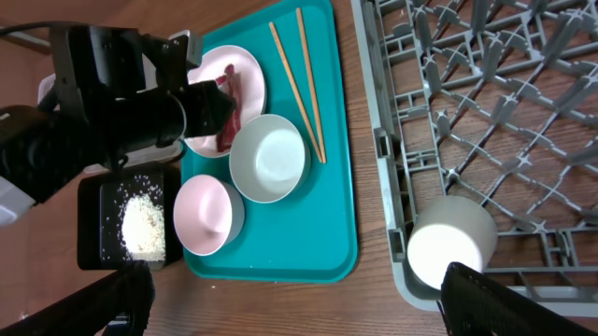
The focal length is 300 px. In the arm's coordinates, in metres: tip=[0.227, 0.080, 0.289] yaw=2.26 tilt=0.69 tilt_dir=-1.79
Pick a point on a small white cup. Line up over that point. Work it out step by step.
Small white cup: at (453, 234)
Spot straight below the gripper: (398, 224)
Gap right in the image ≈ 0.045 m
Gap up in the image ≈ -0.005 m
Image right, in the arm's axes = (cos(yaw), sin(yaw)) = (cos(2.26), sin(2.26)) = (-0.636, 0.772)
Image up, in the arm's axes = (-sin(yaw), cos(yaw)) = (-0.772, -0.636)
Move = gap right × image right + gap up × image up = 0.045 × (-0.636, 0.772) + (-0.005) × (-0.772, -0.636) = (-0.025, 0.038) m
Goal = tip + move = (0.227, 0.080) + (-0.025, 0.038) = (0.202, 0.118) m
Length of the move = √((-0.025)² + 0.038²) = 0.045 m
Lined up before moving (within 0.02 m)? 0.045 ≥ 0.02, so no
